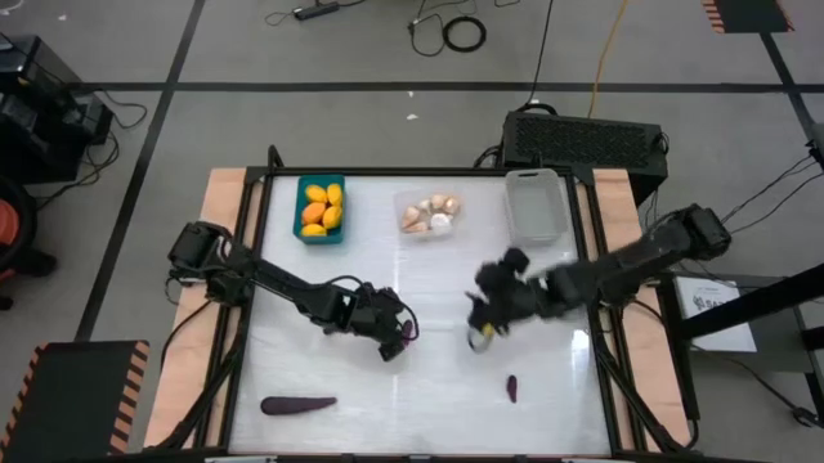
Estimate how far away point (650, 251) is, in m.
0.65
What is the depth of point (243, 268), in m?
0.67
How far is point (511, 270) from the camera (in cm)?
84.3
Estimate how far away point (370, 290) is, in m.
0.93
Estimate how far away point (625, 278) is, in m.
0.86
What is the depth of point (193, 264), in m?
0.67
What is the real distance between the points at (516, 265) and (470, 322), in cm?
15.1
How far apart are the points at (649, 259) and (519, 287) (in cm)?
22.2
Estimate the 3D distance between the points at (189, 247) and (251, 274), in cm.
10.7
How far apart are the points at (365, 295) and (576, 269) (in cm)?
45.9
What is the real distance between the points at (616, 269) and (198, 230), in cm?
68.8
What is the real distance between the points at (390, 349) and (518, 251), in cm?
33.3
